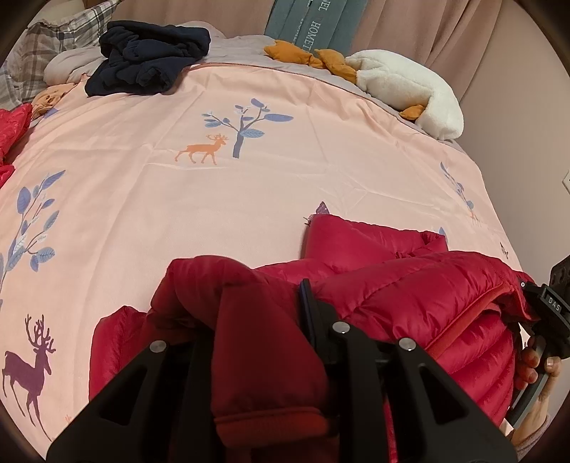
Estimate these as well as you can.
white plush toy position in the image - (x=406, y=86)
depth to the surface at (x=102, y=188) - 18.2 cm
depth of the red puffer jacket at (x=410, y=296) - 10.7 cm
